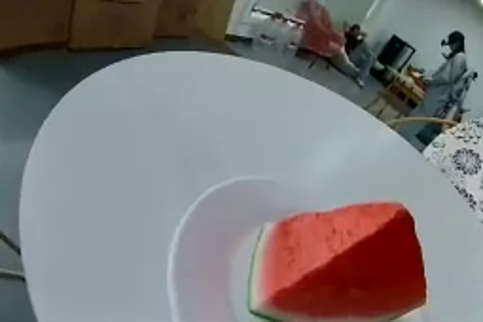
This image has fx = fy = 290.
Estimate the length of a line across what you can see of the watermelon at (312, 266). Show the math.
Real size ≈ 8.9 cm
Edges: (252, 266), (423, 266)
Size in pixels = 423 − 252 = 171 px
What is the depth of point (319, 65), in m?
3.98
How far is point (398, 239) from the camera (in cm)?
11.9
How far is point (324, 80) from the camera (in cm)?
355.8
